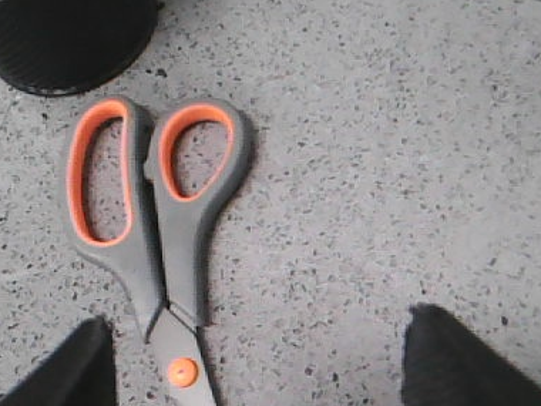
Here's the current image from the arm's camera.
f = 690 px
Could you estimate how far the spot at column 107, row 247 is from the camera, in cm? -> 26.0 centimetres.
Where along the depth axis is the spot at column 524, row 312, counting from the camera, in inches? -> 9.2 inches.
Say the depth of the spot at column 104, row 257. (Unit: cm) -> 26.0 centimetres.
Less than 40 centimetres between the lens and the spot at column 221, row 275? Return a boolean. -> True
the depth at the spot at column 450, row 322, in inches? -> 4.2 inches.
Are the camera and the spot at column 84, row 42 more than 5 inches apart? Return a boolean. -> True
